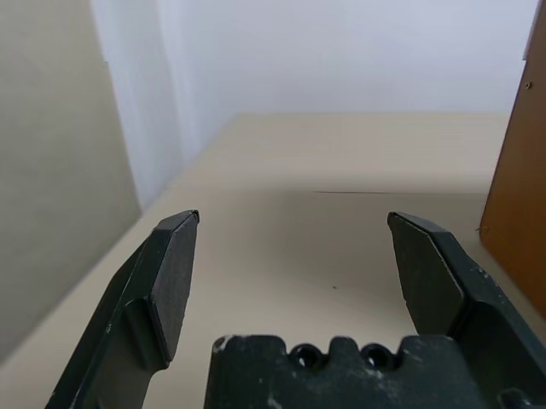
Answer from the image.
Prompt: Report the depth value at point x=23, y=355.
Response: Roughly 8.4in

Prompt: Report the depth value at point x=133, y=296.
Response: Roughly 2.6in

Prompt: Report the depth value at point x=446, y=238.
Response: Roughly 3.3in

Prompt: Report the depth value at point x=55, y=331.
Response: Roughly 9.1in

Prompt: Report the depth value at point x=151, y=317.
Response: Roughly 2.7in

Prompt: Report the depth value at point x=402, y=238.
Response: Roughly 4.0in

